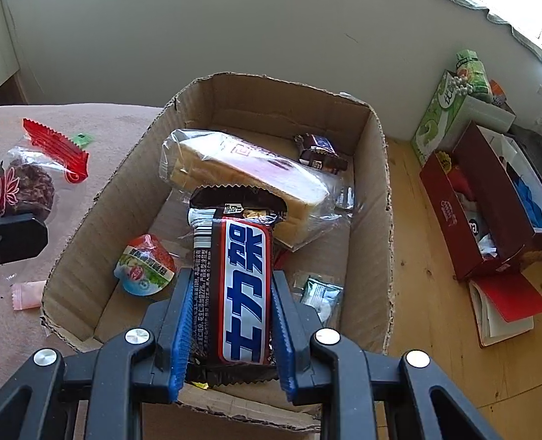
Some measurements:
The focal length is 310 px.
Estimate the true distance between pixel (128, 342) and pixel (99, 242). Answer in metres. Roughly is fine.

0.12 m.

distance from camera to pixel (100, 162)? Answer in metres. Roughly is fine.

0.26 m.

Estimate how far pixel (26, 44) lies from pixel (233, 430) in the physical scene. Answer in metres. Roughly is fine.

0.97 m.

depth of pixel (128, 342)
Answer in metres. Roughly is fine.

0.07 m.

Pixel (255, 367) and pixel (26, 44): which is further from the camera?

Pixel (26, 44).

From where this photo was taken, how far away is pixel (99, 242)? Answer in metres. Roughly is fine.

0.17 m.

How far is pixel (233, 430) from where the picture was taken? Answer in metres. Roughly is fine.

0.15 m.

